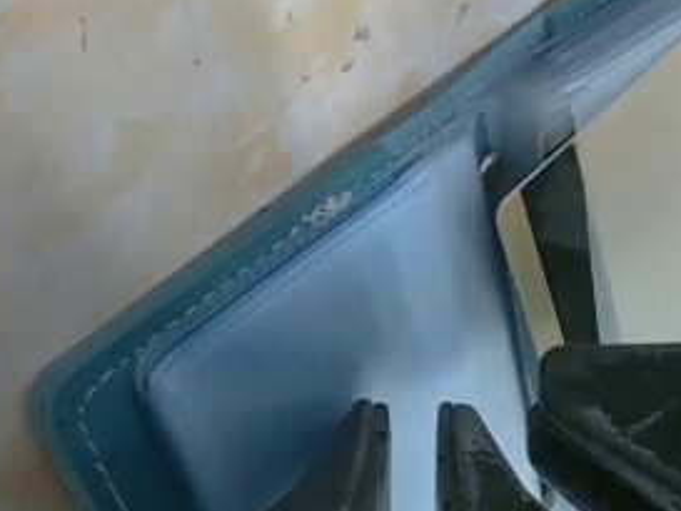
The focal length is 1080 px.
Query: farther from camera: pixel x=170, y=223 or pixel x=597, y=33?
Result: Pixel x=597, y=33
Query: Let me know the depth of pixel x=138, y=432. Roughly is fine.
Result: ~13 centimeters
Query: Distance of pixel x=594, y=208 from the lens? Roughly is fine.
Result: ~17 centimeters
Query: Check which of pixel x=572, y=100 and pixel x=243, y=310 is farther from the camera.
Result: Pixel x=572, y=100
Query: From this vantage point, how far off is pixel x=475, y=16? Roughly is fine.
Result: ~16 centimeters
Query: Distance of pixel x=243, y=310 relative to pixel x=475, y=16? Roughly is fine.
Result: ~6 centimeters
